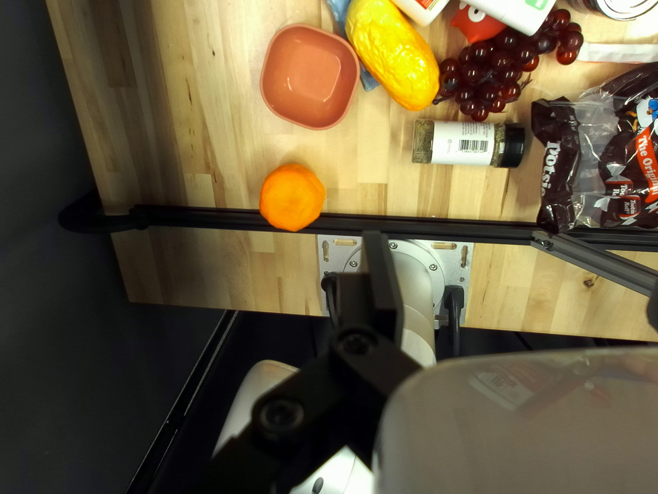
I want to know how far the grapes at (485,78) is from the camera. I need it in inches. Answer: 17.9 inches
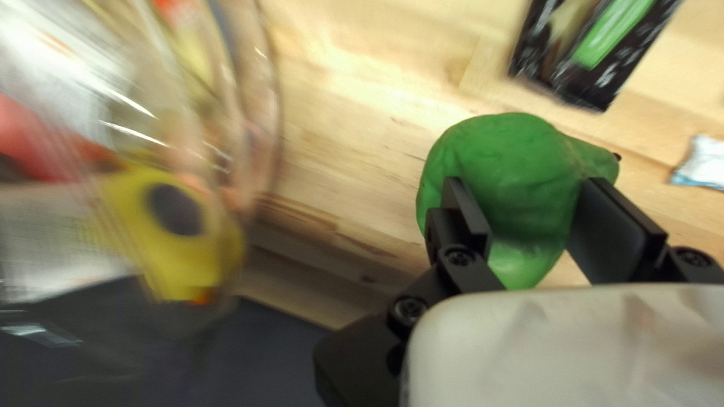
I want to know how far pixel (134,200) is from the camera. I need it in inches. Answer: 9.7 inches
